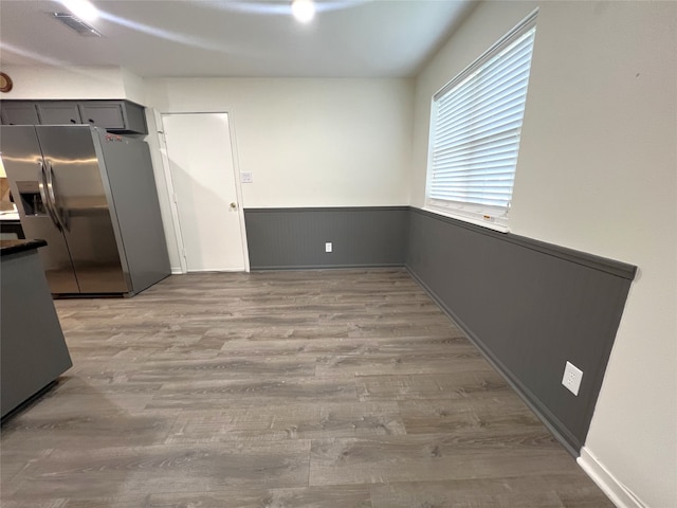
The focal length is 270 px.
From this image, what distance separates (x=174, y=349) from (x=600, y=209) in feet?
9.13

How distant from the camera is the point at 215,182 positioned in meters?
3.66

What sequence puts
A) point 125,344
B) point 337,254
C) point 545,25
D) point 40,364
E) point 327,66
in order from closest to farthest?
point 545,25, point 40,364, point 125,344, point 327,66, point 337,254

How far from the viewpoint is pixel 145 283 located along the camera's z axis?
11.0ft

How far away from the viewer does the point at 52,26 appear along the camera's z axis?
219 centimetres

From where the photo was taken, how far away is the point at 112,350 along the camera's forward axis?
2.13 m

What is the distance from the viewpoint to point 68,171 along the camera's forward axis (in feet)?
8.96

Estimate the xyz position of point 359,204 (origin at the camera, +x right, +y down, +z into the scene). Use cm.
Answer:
(29, -70, 382)

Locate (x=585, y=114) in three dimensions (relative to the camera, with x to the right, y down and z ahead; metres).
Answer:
(1.08, -0.61, 1.17)

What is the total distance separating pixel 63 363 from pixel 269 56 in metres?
3.14

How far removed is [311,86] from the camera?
340cm

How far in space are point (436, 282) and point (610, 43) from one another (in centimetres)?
215

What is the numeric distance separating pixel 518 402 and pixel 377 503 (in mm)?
1036

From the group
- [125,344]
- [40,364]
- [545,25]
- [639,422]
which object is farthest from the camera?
[125,344]

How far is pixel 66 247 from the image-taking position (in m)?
2.93

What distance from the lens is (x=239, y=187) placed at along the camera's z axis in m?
3.68

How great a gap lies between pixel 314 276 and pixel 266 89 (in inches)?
98.2

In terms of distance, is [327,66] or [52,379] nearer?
[52,379]

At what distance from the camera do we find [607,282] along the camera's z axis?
3.60 ft

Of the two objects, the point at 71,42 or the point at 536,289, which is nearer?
the point at 536,289

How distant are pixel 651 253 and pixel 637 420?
635 millimetres

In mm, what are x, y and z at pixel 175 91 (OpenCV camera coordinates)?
(-2048, -2035, 3352)

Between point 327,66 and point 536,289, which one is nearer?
point 536,289
